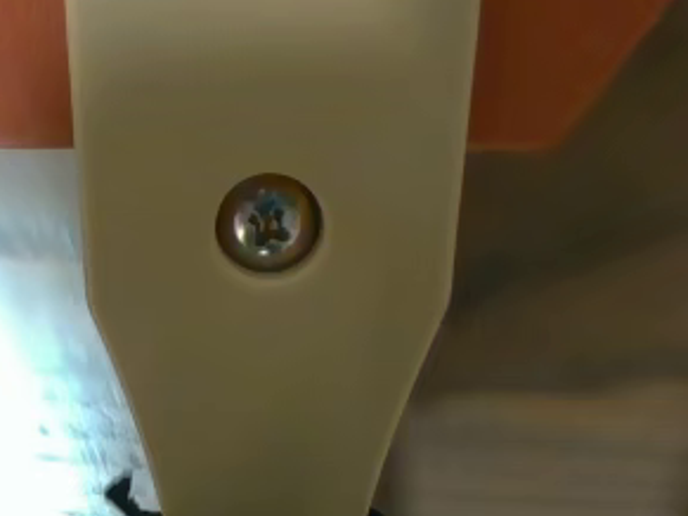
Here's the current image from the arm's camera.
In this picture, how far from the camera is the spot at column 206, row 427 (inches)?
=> approximately 3 in
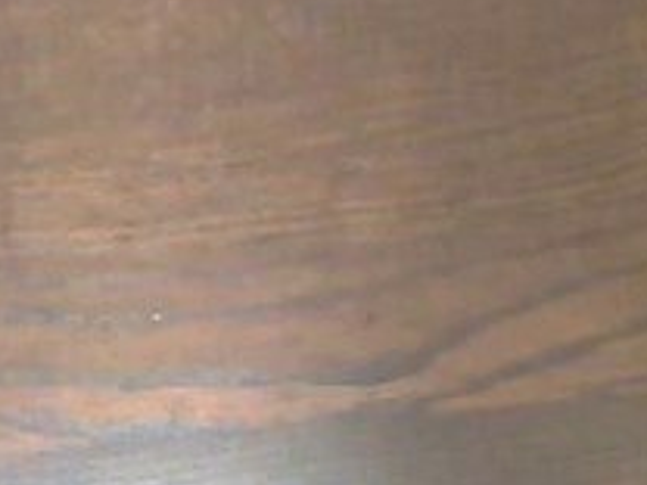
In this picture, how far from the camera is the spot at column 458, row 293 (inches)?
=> approximately 17 in
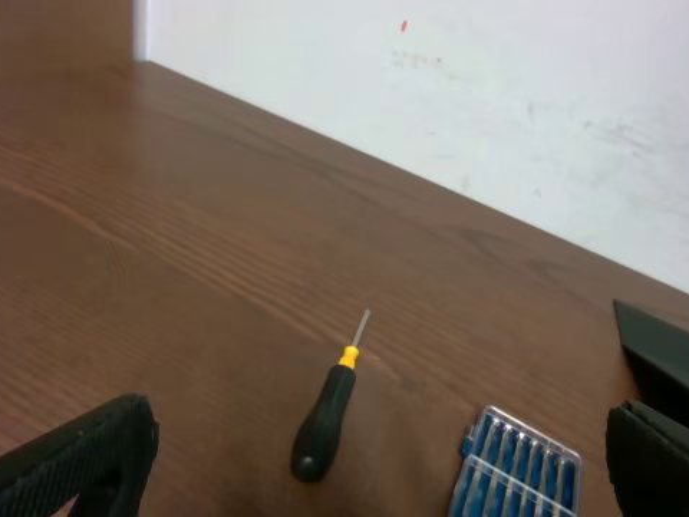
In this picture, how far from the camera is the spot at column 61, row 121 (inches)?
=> approximately 20 in
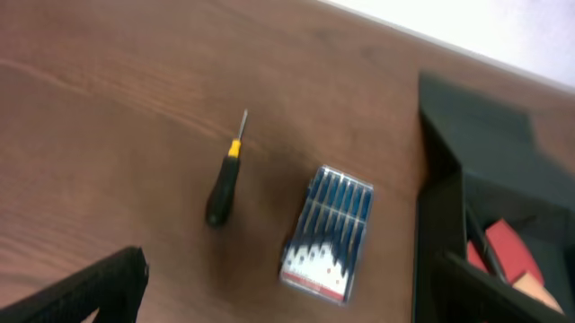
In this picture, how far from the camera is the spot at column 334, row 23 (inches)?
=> approximately 20 in
